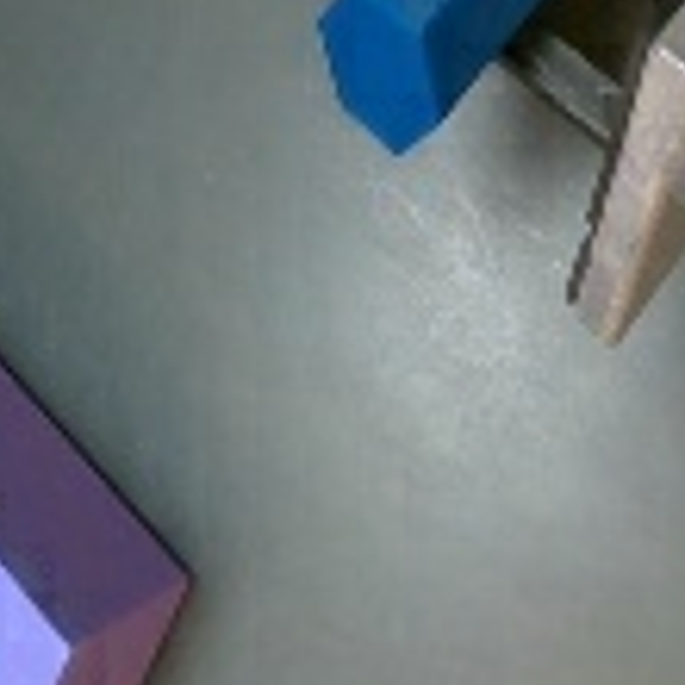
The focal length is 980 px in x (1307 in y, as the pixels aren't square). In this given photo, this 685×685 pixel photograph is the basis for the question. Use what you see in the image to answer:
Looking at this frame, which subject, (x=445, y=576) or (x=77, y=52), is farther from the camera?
(x=77, y=52)

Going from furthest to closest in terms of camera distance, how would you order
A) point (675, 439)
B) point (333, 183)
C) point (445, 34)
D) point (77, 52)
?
point (77, 52)
point (333, 183)
point (675, 439)
point (445, 34)

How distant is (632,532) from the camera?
0.212 meters

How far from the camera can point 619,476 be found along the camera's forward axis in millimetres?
213

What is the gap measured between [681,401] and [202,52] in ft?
0.425

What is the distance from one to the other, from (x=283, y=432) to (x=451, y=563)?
4.6 centimetres

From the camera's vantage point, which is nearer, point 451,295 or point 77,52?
point 451,295

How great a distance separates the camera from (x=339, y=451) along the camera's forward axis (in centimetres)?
23.4

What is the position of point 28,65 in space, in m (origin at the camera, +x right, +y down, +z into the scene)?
(-0.085, -0.057, 0.261)

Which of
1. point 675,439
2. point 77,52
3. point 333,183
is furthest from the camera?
point 77,52

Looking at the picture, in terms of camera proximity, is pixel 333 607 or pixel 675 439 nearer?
pixel 675 439

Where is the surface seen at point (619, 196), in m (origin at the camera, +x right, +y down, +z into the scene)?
(0.033, -0.013, 0.117)

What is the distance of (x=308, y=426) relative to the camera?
236 mm

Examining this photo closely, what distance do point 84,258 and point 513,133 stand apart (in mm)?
115

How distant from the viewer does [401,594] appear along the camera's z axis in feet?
0.755

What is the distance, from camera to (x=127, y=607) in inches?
8.62

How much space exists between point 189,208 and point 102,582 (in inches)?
2.82

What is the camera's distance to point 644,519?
0.693 feet

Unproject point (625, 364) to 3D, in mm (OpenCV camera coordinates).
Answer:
(61, 3, 211)

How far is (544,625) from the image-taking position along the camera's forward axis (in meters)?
0.219

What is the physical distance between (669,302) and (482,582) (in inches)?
2.45

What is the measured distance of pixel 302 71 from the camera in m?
0.234
